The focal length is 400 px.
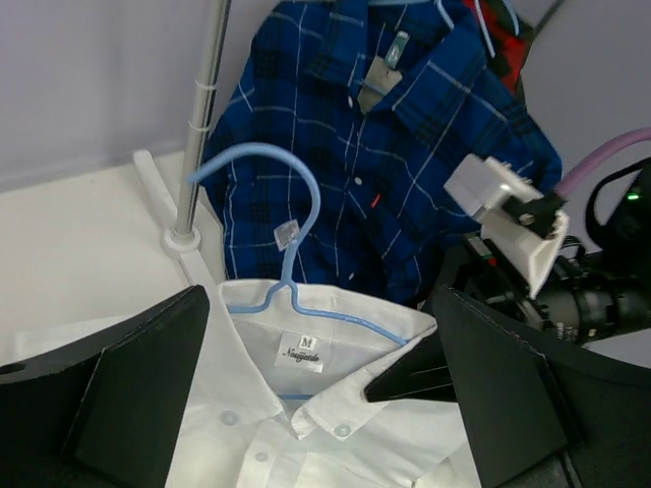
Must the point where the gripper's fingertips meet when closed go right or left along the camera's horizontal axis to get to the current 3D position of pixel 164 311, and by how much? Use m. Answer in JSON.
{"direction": "left", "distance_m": 0.046}

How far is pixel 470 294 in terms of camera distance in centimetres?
22.9

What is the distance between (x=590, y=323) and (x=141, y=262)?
22.28 inches

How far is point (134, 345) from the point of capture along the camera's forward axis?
9.4 cm

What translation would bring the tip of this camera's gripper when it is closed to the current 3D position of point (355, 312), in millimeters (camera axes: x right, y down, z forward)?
(20, 23, 110)

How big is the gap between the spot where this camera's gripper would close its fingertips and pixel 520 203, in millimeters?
113

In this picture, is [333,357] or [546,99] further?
[546,99]

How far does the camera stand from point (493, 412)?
0.10 m

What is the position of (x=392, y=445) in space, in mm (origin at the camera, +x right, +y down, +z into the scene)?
(55, 169, 336)

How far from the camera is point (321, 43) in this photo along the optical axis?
0.46m

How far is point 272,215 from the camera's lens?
2.240 feet

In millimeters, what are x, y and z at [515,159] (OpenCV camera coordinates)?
(203, -96, 426)

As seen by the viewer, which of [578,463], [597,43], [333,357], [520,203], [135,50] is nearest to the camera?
[578,463]

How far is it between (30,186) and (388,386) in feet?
2.07

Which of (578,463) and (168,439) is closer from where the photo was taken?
(578,463)

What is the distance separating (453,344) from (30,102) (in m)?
0.63

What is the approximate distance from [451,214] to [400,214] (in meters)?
0.07

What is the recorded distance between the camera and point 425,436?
1.046 ft

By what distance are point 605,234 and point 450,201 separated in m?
0.25

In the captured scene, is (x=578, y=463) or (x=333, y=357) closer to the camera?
(x=578, y=463)

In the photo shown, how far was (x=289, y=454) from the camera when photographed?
404mm

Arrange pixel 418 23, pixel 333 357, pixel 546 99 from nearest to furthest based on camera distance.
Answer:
pixel 333 357, pixel 418 23, pixel 546 99

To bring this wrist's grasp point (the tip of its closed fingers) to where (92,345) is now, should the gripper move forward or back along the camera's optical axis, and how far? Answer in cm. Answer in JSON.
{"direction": "back", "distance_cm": 5.9}

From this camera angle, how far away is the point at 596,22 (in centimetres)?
60.3

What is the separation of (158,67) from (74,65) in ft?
0.36

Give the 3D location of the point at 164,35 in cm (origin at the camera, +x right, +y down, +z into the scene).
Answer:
(-22.8, -29.8, 54.9)

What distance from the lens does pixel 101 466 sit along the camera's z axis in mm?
81
